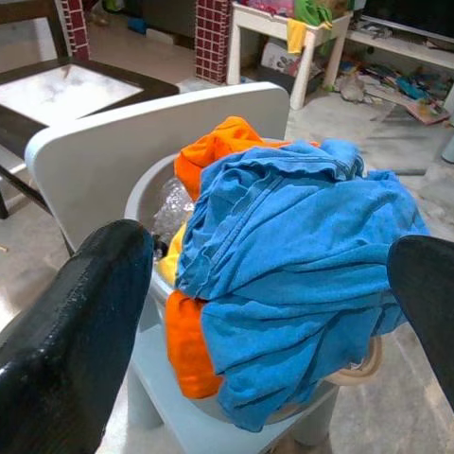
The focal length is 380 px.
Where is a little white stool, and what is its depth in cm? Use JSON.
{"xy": [247, 18], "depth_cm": 181.6}
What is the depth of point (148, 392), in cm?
57.3
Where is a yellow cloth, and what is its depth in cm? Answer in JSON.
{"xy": [296, 27], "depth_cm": 172.6}
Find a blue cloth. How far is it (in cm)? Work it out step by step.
Pixel: (289, 236)
Opposite edges: (261, 148), (341, 366)
Apparent size = √((341 - 261)² + (366 - 148)²) = 232 px
Real size ≈ 20.5 cm
Distance from the camera = focal length × real size / apparent size = 380 × 20.5 / 232 = 33.6 cm
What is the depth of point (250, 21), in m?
1.818
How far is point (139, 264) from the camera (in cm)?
9.0
